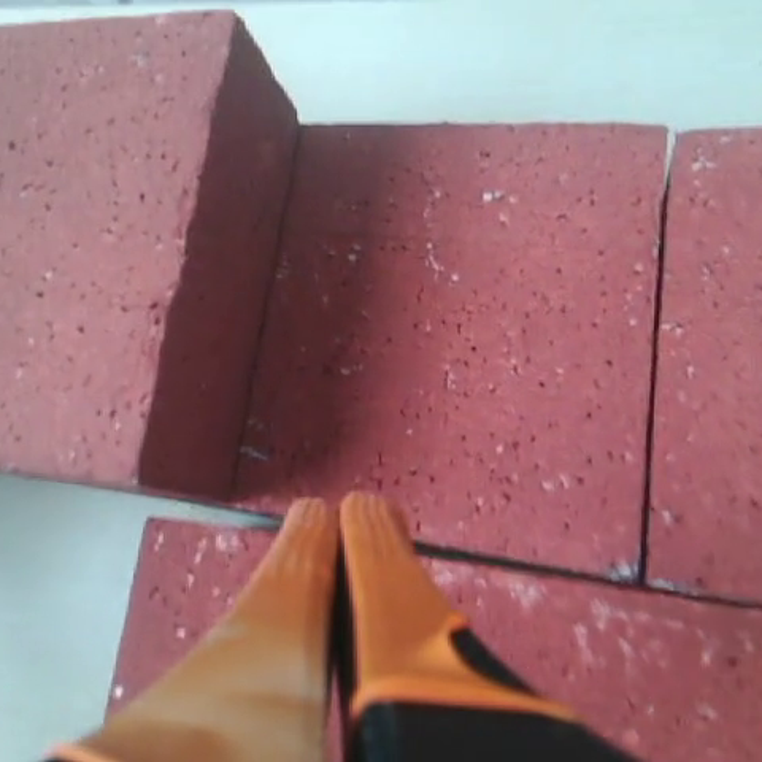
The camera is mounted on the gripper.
Should you shift left or right to be lined up with the brick at (753, 523)?
Answer: right
How far is the brick at (753, 523) beyond where the jaws currently end, along the gripper axis in meters?
Answer: 0.052
